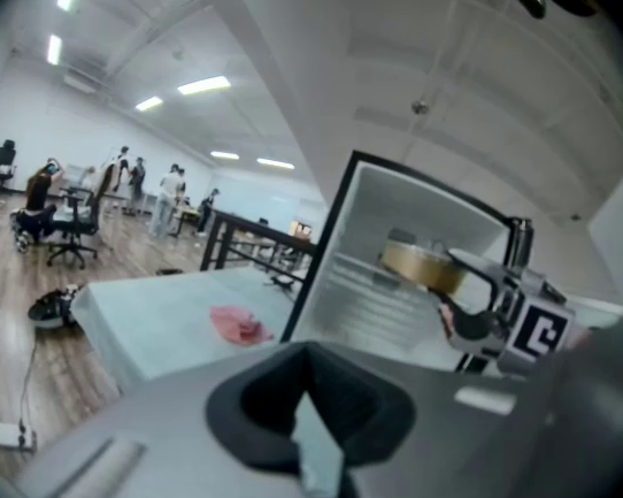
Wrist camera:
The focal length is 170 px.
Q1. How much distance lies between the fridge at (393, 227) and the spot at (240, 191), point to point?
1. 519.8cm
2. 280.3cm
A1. 1

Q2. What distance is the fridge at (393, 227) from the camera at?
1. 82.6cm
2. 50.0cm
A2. 2

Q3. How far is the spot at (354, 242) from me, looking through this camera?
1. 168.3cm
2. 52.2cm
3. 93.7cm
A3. 2

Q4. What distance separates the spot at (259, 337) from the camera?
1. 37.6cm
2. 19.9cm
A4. 1

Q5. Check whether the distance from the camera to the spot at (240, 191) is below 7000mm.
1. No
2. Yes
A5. 2

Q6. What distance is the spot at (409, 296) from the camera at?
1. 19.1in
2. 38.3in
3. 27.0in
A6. 1

